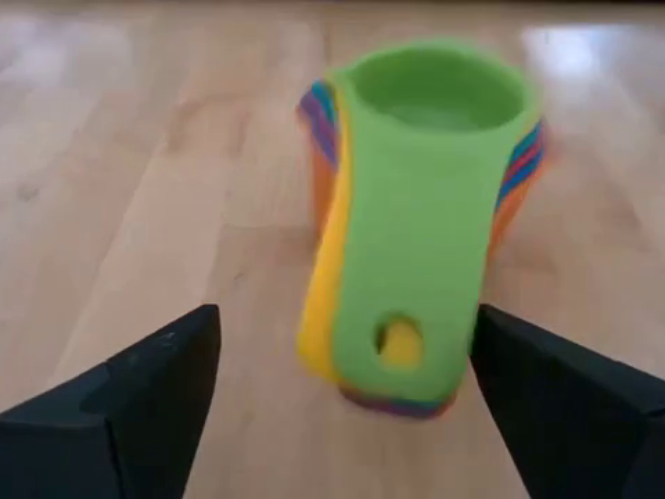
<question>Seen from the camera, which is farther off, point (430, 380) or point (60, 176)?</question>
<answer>Point (60, 176)</answer>
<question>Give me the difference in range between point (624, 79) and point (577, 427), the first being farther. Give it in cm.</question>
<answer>23.5 cm</answer>
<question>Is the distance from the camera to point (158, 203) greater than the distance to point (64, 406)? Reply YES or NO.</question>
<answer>YES</answer>
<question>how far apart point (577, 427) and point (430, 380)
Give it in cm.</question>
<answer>3.2 cm</answer>
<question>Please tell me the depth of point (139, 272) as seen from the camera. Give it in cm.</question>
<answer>18.1 cm</answer>
